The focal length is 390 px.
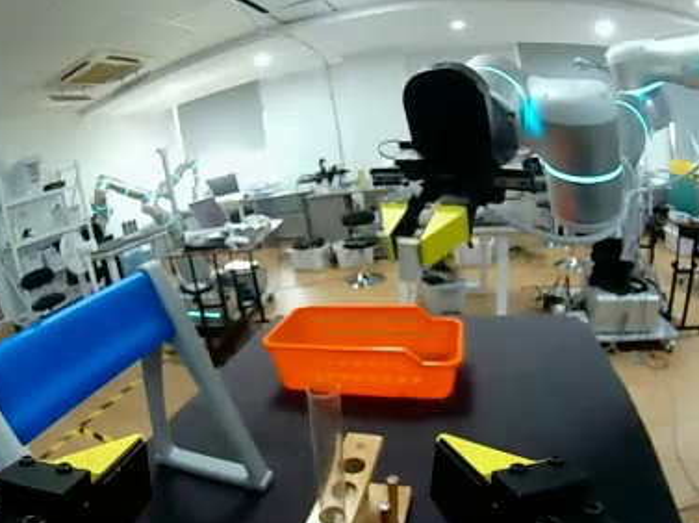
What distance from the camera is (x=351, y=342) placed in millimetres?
680

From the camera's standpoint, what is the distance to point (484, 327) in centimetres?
72.6

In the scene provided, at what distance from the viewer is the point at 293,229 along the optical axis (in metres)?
5.674

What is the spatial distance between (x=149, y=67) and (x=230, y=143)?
223.9cm

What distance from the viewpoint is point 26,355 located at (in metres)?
0.199

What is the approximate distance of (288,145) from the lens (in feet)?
18.550

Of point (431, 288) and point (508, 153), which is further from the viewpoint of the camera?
point (431, 288)

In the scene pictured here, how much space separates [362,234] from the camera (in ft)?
12.604

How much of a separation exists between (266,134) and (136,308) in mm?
5835

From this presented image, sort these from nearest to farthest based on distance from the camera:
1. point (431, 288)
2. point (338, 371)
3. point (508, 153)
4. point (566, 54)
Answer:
point (508, 153), point (338, 371), point (431, 288), point (566, 54)

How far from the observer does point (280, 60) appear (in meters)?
4.568

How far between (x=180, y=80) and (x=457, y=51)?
364.9 centimetres

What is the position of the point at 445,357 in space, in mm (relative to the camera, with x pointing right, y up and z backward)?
(162, -154, -626)

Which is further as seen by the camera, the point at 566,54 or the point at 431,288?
the point at 566,54

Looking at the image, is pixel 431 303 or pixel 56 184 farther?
pixel 56 184

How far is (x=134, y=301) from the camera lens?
0.310 meters

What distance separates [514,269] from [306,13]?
3128 millimetres

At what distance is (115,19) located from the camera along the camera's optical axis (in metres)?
2.282

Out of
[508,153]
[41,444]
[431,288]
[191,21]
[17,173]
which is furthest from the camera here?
[17,173]

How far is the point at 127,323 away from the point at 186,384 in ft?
6.657

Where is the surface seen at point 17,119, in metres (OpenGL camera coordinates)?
(-3.921, 1.901, -3.305)

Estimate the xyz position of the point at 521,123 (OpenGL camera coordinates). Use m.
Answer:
(0.183, 0.144, -0.365)

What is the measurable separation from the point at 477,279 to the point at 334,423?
3.188m
